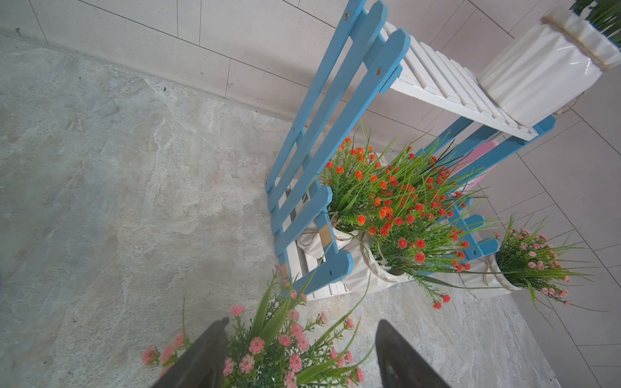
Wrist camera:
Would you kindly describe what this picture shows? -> A small slatted shelf holding pots of flowering, grassy plants stands on a grey floor by a tiled wall, with more pink flowers near the dark gripper fingers in the foreground.
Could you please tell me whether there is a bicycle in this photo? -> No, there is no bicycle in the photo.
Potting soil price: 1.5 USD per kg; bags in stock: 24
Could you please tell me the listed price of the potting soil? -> 1.5 USD per kg
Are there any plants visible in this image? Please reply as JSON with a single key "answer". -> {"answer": "yes"}
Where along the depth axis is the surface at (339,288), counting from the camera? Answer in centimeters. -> Roughly 35.5 centimeters.
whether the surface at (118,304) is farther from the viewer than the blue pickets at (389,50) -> Yep.
